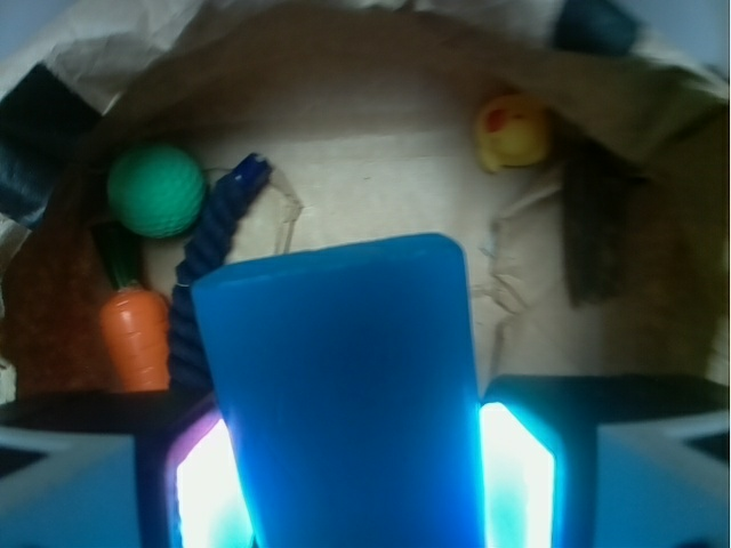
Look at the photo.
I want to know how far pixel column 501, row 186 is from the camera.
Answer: 181 mm
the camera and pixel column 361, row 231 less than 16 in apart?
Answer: Yes
